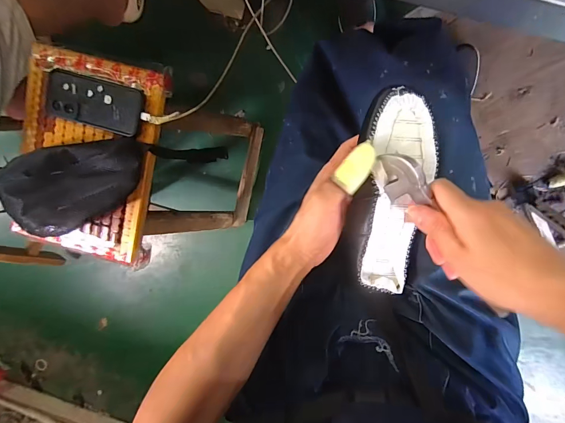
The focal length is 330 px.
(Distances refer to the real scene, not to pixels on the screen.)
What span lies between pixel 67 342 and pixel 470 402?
1.400 meters

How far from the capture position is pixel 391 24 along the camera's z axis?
52.3 centimetres

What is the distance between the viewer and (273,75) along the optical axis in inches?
41.29

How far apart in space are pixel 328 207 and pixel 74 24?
0.833 m

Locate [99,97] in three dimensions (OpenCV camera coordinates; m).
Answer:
(-0.303, -0.191, 0.570)

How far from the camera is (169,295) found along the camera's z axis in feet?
3.852

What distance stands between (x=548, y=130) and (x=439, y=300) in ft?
2.281

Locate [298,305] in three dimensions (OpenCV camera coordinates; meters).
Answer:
(0.022, 0.123, 0.426)

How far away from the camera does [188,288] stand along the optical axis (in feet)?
3.809

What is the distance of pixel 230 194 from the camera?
3.411 ft

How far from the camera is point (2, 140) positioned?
43.95 inches

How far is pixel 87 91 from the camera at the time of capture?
0.573 m

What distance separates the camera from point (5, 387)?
4.107 ft

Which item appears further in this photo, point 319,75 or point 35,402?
point 35,402

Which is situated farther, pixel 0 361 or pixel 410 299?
pixel 0 361

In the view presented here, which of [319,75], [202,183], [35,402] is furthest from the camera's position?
[35,402]

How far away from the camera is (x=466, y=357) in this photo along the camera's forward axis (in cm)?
34.7

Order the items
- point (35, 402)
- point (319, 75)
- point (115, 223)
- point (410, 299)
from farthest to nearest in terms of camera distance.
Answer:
1. point (35, 402)
2. point (115, 223)
3. point (319, 75)
4. point (410, 299)

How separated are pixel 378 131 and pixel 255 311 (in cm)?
22.3

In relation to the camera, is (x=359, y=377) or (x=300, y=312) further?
(x=300, y=312)

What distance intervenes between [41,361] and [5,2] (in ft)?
3.943

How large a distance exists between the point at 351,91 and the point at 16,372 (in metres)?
1.561

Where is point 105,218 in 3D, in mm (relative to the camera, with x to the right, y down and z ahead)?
(-319, 13, 617)
